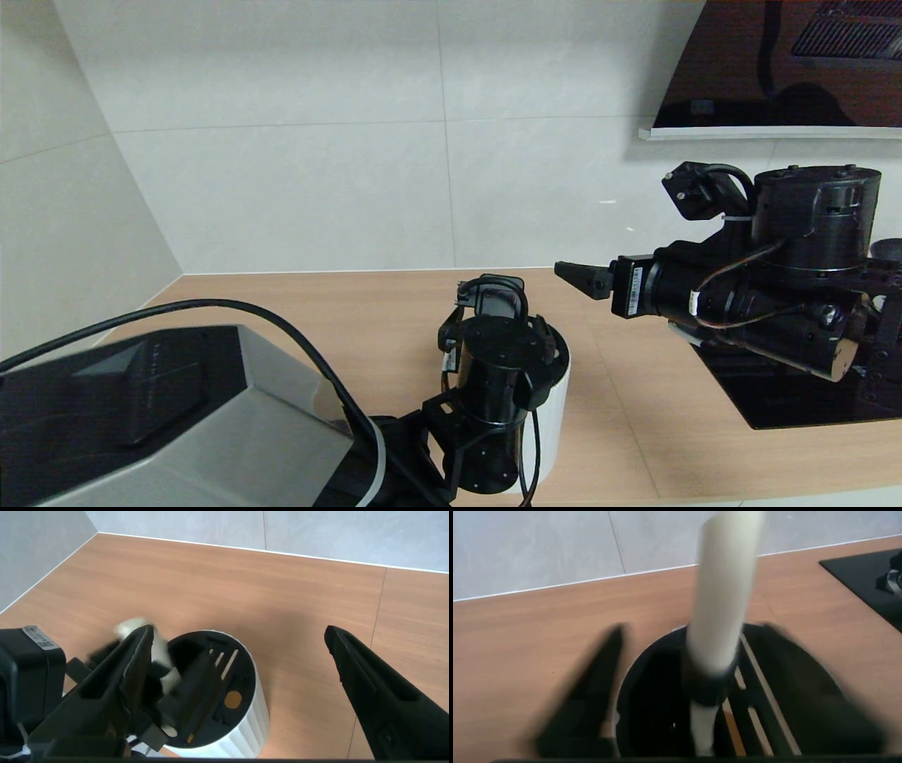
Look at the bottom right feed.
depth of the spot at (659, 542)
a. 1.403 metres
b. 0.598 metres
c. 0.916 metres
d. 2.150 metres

b.

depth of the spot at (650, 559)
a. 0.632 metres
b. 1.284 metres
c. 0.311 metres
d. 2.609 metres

a.

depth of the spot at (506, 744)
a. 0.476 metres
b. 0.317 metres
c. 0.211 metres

b.

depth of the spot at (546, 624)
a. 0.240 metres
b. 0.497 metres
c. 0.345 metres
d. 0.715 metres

b.

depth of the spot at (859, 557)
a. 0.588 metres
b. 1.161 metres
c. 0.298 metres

a.

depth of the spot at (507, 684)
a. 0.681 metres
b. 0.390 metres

b.

